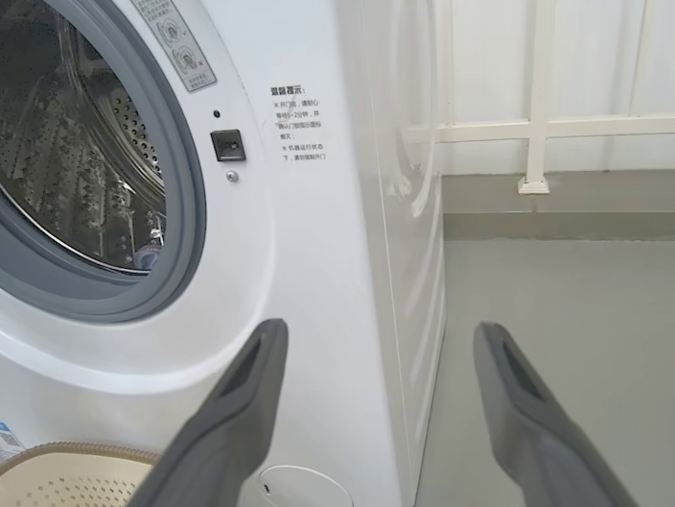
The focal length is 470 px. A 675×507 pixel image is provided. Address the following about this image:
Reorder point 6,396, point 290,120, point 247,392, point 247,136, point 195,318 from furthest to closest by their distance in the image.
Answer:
point 6,396
point 195,318
point 247,136
point 290,120
point 247,392

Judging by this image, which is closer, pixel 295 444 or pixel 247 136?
pixel 247 136

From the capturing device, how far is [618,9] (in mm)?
848

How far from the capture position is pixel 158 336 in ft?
1.501

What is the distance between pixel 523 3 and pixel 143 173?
766 millimetres

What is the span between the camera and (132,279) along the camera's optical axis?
478 mm

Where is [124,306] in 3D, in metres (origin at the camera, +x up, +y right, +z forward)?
(-0.050, -0.198, 0.446)

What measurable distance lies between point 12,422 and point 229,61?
558 millimetres

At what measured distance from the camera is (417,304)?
20.20 inches

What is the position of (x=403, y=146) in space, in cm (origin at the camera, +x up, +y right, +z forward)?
(9.1, 5.7, 39.8)

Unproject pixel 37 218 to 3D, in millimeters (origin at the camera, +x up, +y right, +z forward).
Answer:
(40, -342, 550)

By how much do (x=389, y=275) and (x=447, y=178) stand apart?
2.832 ft

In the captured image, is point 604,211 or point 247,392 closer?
point 247,392

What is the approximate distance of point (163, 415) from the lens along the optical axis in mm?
487

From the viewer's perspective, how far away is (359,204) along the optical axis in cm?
30.8

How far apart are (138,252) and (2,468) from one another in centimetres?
28.4

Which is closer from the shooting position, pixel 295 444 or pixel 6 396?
pixel 295 444

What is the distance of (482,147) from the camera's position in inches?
42.26

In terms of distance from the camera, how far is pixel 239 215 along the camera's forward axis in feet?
1.185

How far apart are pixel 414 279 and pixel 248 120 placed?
0.245 m

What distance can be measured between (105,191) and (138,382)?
240 millimetres

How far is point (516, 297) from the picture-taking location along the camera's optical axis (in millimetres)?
853

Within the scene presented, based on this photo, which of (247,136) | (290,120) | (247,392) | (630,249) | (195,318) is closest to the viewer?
(247,392)
